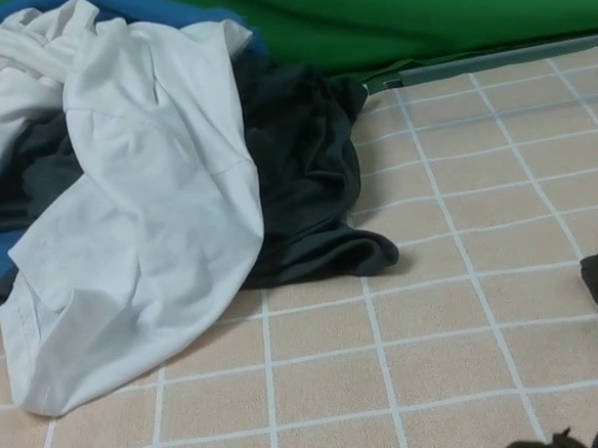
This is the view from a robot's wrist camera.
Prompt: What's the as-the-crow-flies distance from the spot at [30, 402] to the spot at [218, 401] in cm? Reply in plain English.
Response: Between the spot at [30, 402] and the spot at [218, 401], the distance is 8.2 centimeters.

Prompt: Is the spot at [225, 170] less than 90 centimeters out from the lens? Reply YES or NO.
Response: YES.

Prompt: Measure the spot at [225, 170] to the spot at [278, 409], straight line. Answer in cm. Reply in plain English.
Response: Measured point to point, the spot at [225, 170] and the spot at [278, 409] are 14.7 centimeters apart.

